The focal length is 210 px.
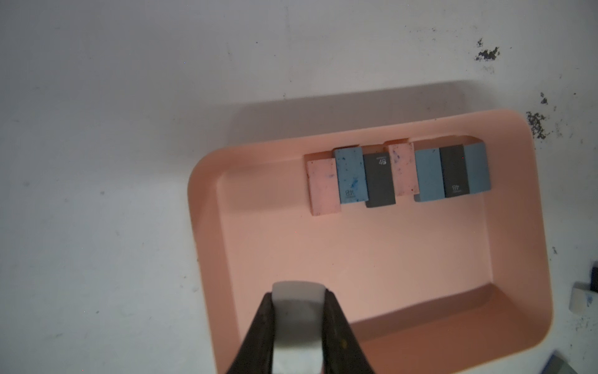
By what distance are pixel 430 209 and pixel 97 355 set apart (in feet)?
0.999

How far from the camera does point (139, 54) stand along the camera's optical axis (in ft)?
0.551

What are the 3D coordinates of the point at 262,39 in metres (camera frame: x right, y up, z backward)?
(-0.030, 0.116, -0.182)

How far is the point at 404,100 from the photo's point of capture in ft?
0.656

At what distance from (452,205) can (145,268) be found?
27.9cm

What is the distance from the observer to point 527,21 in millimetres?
220

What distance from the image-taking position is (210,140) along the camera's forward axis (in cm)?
17.5

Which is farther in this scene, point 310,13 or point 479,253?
point 479,253

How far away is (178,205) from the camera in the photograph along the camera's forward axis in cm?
17.2

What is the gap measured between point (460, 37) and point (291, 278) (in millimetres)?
273

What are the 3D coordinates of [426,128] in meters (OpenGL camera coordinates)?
(0.105, 0.042, -0.171)

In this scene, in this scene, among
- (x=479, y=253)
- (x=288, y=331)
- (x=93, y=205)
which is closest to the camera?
(x=288, y=331)

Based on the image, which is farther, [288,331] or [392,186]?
[392,186]

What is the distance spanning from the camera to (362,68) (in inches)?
7.64

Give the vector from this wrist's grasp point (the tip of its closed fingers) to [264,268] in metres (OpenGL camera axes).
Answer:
(-0.029, -0.018, -0.085)

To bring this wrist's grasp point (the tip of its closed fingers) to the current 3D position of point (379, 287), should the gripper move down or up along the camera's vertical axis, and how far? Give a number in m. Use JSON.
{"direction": "down", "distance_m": 0.041}

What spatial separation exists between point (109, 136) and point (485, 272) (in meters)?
0.361

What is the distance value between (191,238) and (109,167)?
0.268 feet

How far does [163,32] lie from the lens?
0.171m

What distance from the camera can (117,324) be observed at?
0.166 m

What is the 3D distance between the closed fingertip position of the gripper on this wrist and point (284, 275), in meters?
0.091

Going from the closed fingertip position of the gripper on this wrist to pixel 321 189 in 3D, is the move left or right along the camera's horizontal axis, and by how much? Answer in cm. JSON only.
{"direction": "right", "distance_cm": 2.0}

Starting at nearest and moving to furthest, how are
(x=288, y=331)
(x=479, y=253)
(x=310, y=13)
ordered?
1. (x=288, y=331)
2. (x=310, y=13)
3. (x=479, y=253)

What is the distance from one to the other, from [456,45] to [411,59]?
52 millimetres

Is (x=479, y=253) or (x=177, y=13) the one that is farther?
(x=479, y=253)

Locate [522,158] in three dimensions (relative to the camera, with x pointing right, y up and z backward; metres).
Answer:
(0.191, 0.020, -0.178)

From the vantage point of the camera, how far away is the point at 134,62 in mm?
168
